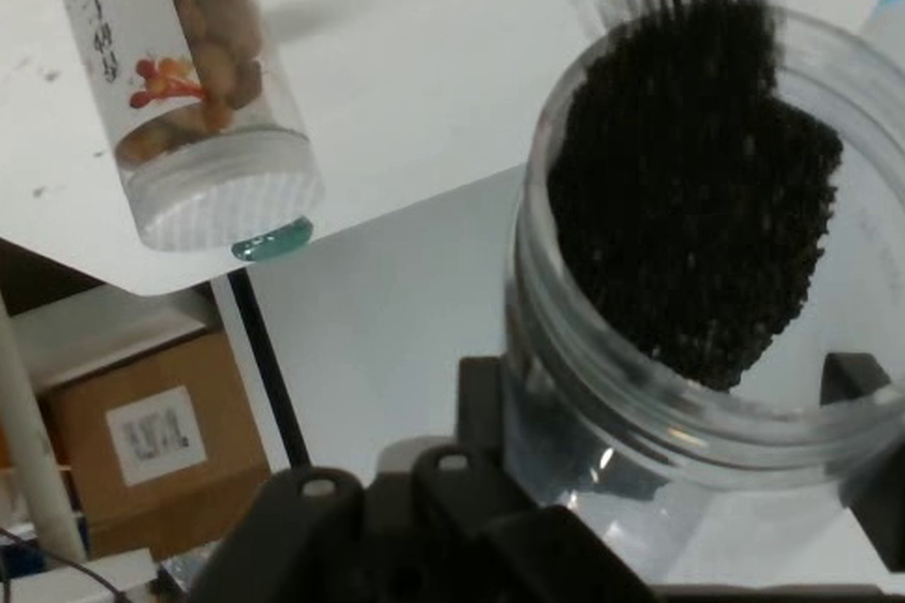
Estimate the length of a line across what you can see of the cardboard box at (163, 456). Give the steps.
True span ≈ 24.0 cm
Opposite edges: (134, 364), (192, 547)
Span in the image = √((192 - 134)² + (547 - 364)²) = 192 px
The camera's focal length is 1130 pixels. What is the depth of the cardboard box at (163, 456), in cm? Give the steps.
Depth = focal length · true span / span in the image = 1130 · 24.0 / 192 = 141.2 cm
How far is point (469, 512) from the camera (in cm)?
13.1
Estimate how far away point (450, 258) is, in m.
1.063
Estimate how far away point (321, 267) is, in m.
1.089
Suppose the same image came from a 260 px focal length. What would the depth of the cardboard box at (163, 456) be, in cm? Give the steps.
Depth = focal length · true span / span in the image = 260 · 24.0 / 192 = 32.5 cm
